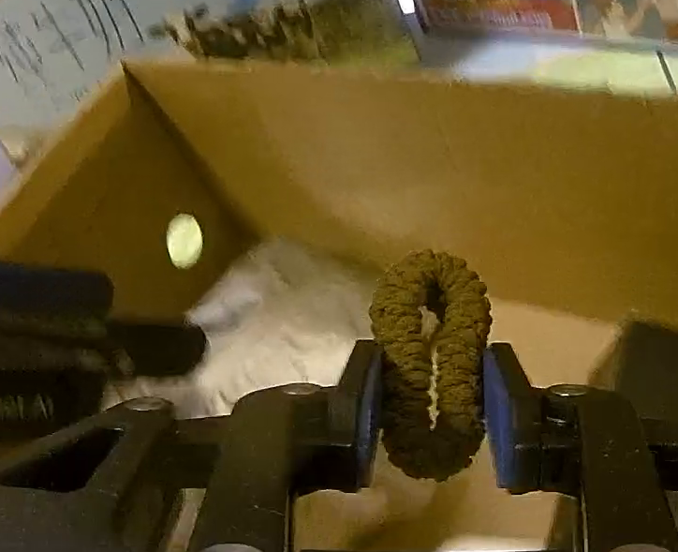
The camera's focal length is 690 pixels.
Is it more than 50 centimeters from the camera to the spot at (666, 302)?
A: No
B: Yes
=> A
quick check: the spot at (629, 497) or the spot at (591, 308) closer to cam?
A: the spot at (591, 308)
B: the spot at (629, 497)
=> B
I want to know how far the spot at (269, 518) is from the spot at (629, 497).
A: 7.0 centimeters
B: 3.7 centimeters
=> B
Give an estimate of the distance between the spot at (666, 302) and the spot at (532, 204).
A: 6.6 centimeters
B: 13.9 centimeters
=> A
